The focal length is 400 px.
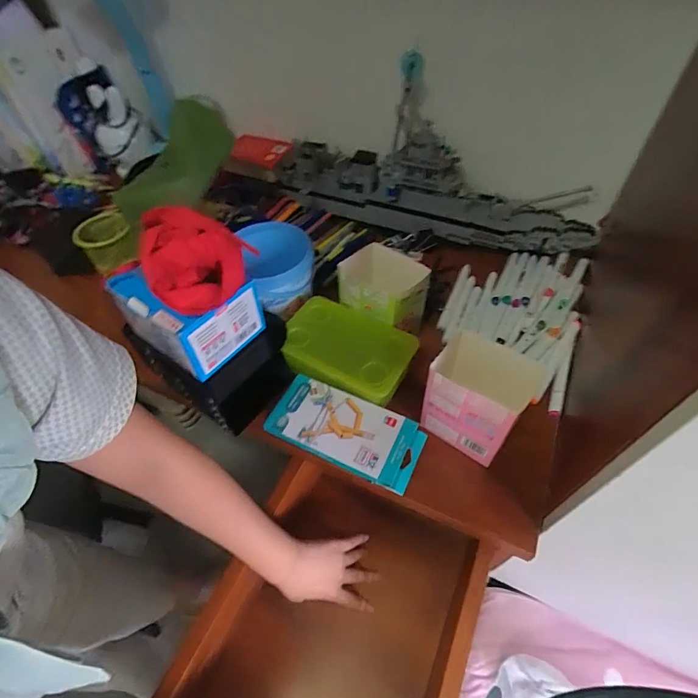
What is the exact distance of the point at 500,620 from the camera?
0.613m

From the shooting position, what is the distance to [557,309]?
23.72 inches

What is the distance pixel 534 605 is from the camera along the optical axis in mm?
613

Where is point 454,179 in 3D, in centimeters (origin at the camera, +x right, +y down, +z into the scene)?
(17.7, -28.4, 66.6)

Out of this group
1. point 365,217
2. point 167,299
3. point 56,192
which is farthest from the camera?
point 56,192

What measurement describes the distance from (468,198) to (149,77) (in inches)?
27.75

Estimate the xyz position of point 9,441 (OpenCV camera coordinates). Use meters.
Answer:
(-0.194, 0.053, 0.227)

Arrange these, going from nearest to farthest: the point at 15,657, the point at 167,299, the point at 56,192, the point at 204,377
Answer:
the point at 15,657
the point at 167,299
the point at 204,377
the point at 56,192

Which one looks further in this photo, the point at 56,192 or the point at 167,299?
the point at 56,192

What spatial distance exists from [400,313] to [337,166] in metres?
0.400

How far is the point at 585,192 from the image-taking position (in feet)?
2.080

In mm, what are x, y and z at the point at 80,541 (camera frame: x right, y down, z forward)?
(-402, 288, 593)

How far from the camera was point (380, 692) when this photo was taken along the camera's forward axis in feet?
1.617

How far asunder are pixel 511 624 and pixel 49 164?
131.3 cm

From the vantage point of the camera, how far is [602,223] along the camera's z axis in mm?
612

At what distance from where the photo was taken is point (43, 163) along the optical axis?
36.87 inches

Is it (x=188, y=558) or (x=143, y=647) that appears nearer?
(x=143, y=647)

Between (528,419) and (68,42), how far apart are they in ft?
4.303

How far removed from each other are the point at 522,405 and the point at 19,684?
1.349 feet

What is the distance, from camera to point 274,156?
2.658ft

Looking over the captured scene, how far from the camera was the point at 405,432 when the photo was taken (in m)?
0.469

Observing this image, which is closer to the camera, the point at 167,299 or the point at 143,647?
the point at 167,299

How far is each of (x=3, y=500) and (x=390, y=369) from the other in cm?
35.8
